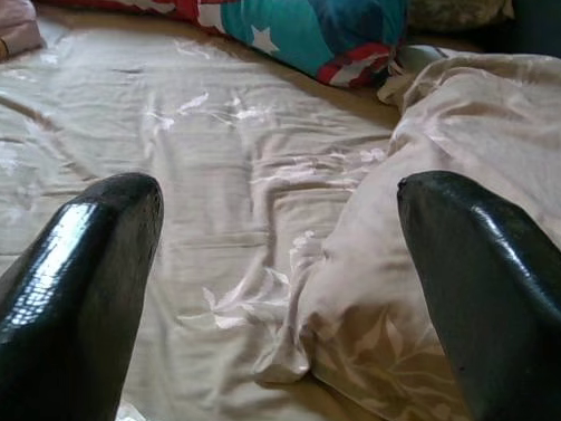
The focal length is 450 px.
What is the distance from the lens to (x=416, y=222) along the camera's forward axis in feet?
0.323

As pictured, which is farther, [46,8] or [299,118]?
[46,8]

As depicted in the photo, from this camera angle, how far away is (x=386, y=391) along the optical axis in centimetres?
37.6

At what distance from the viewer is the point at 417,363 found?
354mm

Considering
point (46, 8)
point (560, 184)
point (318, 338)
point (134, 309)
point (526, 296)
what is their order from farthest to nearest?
point (46, 8) > point (560, 184) > point (318, 338) > point (134, 309) > point (526, 296)

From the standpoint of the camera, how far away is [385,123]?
2.538 ft

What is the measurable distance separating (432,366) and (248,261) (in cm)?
23.9

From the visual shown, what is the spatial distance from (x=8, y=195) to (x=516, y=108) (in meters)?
0.692

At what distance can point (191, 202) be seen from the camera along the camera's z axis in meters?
0.586

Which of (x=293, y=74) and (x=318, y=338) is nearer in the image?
(x=318, y=338)

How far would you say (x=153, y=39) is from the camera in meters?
0.887

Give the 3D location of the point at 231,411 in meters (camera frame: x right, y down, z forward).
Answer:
(-0.043, 0.173, 0.385)

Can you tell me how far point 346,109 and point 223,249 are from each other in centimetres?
38.8

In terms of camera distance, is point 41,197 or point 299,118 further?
point 299,118

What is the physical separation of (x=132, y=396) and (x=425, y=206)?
37.1cm

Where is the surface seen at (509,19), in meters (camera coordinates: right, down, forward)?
(0.487, -0.406, 0.961)

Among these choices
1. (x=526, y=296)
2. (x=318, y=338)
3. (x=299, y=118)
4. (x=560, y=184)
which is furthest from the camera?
(x=299, y=118)

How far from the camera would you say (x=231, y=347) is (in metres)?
0.429

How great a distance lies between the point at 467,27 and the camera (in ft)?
3.295

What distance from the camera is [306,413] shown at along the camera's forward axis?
390 mm

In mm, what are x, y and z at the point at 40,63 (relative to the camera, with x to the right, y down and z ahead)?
(-431, -264, 794)

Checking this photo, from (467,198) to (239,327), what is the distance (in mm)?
393

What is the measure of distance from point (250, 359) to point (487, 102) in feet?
1.624
